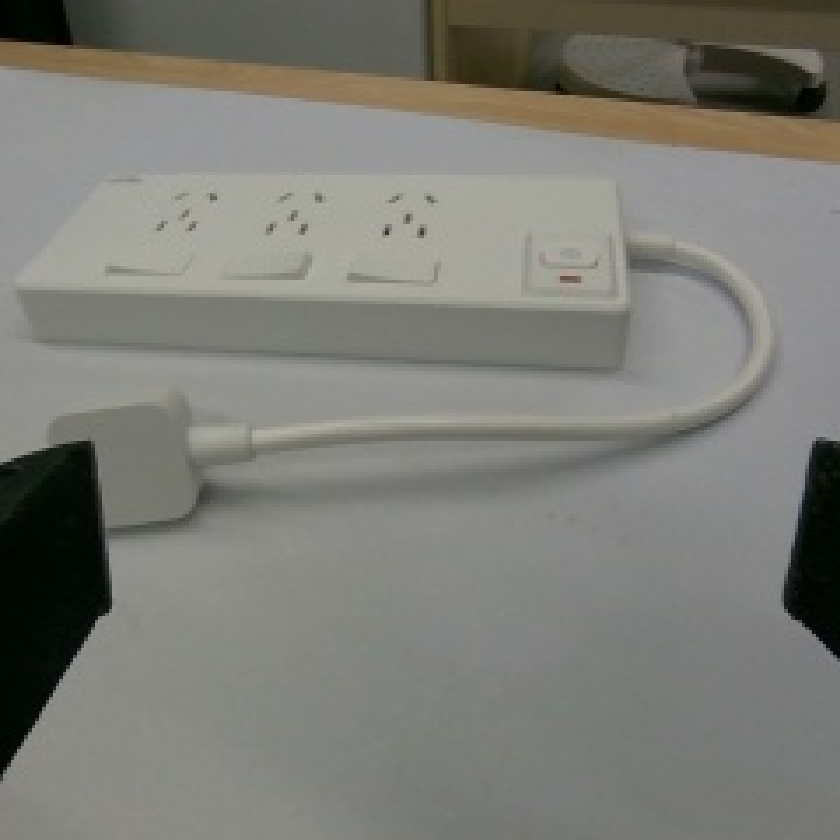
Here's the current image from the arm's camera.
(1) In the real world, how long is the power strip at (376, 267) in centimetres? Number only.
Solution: 21.0
